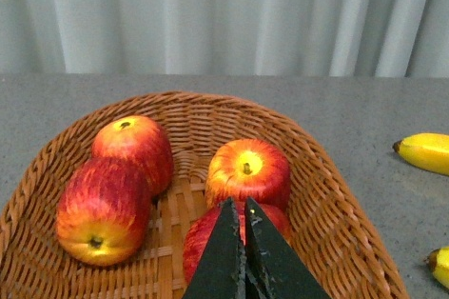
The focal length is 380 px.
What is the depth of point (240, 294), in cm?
7.1
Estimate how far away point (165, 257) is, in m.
0.290
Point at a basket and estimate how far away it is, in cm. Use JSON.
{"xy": [29, 294], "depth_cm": 23.2}
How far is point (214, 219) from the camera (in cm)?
22.9
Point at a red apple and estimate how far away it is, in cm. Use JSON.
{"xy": [137, 139], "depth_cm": 30.5}
